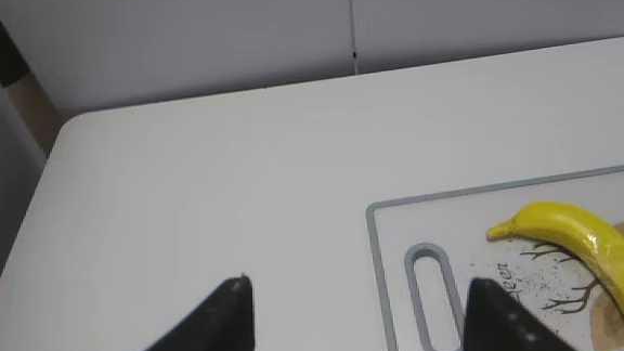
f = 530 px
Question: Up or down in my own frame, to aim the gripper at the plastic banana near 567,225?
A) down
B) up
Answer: A)

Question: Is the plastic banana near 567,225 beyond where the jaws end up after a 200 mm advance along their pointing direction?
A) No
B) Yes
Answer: B)

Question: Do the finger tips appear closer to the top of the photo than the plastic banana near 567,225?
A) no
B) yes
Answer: A)

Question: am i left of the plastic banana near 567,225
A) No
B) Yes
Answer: B)

